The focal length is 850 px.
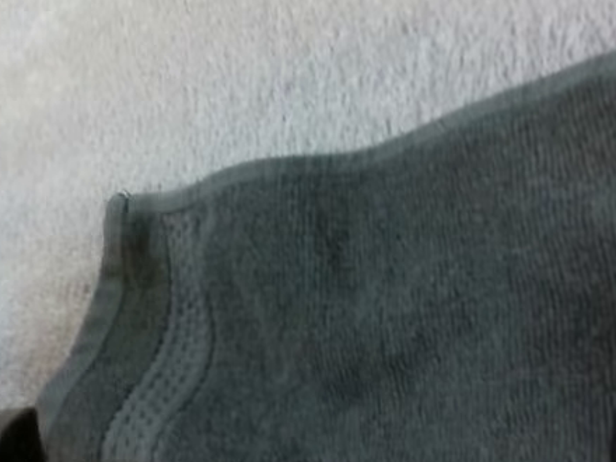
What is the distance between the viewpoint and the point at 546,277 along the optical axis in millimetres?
240

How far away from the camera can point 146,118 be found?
39.2cm

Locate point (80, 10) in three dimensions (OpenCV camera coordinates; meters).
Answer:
(-0.117, -0.114, 0.444)

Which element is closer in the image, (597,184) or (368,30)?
(597,184)

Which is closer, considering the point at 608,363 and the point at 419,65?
the point at 608,363

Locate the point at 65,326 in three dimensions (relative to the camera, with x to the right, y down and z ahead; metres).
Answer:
(-0.118, 0.047, 0.411)

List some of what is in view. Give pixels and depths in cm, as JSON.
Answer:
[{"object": "towel", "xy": [410, 340], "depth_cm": 26.6}]

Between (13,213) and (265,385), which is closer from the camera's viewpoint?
(265,385)

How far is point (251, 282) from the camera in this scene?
304mm

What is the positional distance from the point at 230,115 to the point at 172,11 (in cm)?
7.0

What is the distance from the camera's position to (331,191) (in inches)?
11.63

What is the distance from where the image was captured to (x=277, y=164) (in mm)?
306

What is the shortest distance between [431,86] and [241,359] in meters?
0.11

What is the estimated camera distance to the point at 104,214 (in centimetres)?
40.3

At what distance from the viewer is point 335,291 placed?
28.6 centimetres

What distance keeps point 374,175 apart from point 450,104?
0.03 m

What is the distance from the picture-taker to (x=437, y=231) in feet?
0.87

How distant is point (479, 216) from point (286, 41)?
0.12 m
